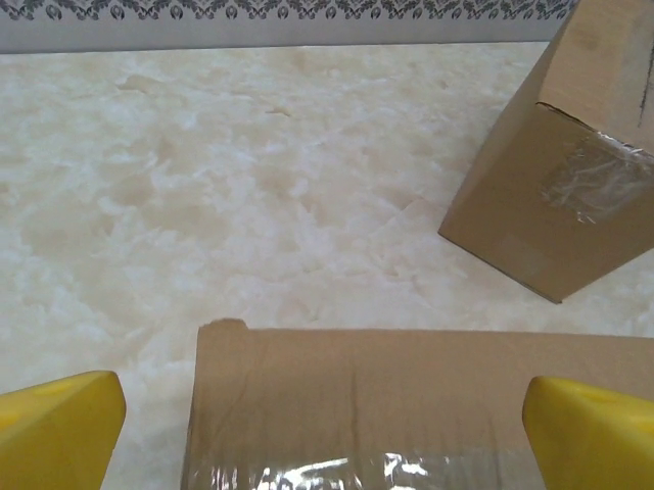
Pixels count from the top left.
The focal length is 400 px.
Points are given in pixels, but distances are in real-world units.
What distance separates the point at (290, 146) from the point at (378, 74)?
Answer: Approximately 0.177 meters
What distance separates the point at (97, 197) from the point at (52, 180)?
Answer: Approximately 0.045 meters
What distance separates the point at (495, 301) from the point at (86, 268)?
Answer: Approximately 0.358 meters
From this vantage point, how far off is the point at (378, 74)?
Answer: Approximately 0.509 meters
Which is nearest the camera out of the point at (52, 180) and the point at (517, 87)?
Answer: The point at (52, 180)
